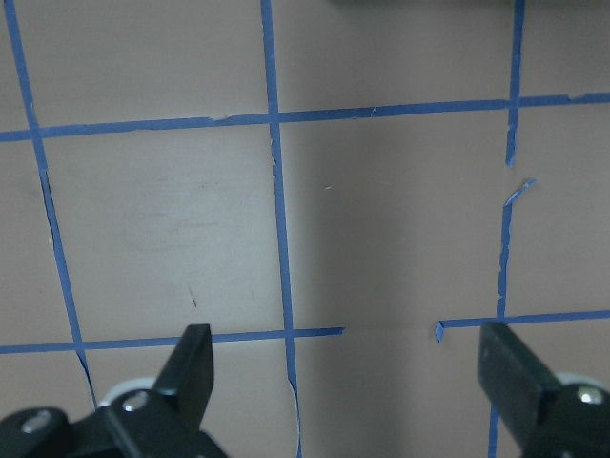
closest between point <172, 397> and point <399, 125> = Point <172, 397>.
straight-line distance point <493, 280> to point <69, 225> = 45.7 centimetres.
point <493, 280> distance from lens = 48.7 centimetres.
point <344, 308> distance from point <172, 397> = 39.5 centimetres.
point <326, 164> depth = 45.3 centimetres.
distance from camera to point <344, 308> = 49.4 centimetres.
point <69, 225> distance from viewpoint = 46.5 centimetres.
